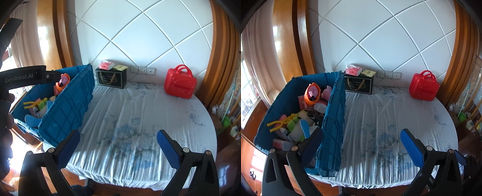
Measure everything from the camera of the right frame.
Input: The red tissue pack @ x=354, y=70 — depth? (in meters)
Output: 0.751 meters
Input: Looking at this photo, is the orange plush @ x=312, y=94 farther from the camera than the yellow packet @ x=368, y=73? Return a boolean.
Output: False
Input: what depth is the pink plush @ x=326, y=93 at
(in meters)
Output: 0.551 meters
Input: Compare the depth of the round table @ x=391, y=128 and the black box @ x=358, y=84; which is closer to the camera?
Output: The round table
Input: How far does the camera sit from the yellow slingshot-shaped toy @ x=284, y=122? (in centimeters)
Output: 36.1 centimeters
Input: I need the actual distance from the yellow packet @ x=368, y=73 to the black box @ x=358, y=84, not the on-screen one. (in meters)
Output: 0.137 meters
